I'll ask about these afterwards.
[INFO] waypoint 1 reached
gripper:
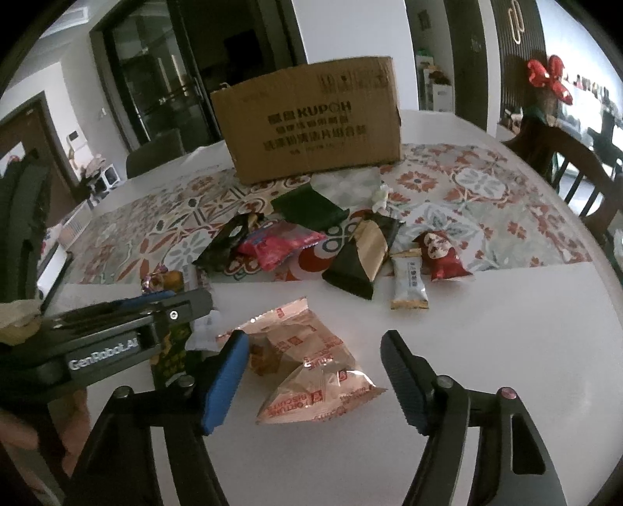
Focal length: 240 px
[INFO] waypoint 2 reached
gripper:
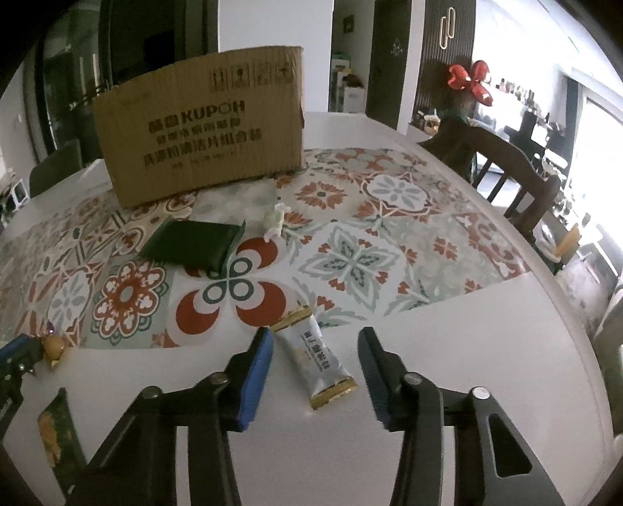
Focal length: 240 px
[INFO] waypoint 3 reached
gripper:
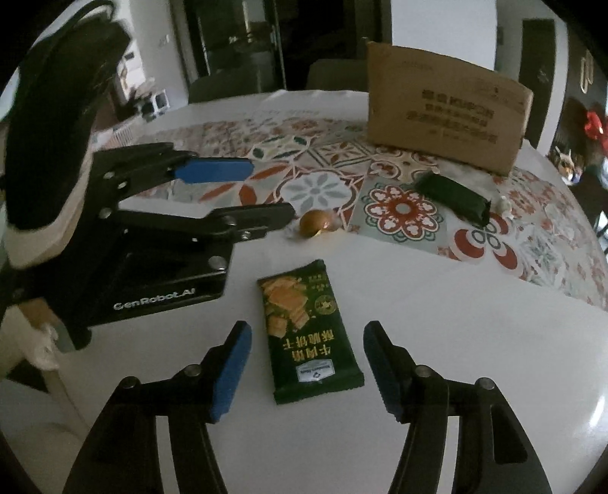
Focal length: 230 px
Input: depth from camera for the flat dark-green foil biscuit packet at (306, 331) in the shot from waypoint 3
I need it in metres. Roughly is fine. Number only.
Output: 0.13
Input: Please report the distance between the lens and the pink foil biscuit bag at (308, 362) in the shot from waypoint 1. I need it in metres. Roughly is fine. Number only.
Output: 0.10
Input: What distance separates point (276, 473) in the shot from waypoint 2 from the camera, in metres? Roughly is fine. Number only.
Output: 0.08
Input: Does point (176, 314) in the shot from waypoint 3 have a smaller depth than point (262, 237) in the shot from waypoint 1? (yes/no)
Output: yes
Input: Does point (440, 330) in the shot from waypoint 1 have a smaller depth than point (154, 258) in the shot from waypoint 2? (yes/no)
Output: yes
